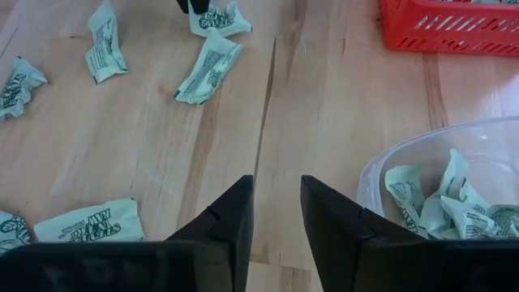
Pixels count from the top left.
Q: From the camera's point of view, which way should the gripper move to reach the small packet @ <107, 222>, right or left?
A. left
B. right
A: A
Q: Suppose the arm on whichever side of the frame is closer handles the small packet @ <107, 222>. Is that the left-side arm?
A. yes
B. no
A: A
